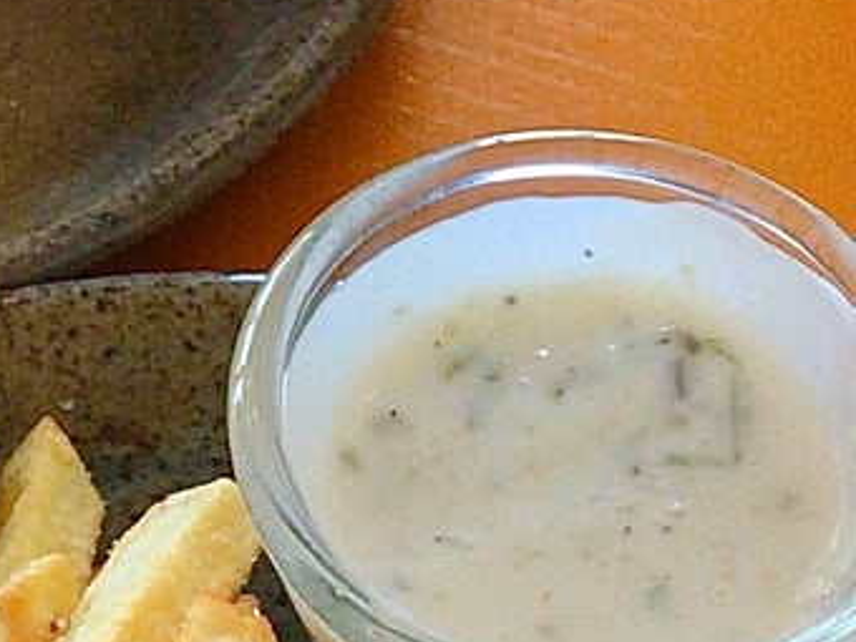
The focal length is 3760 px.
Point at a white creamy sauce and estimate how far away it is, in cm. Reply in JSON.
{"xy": [582, 479], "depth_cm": 40.2}
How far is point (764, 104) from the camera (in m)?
0.488
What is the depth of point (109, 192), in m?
0.457
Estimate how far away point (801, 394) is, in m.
0.410
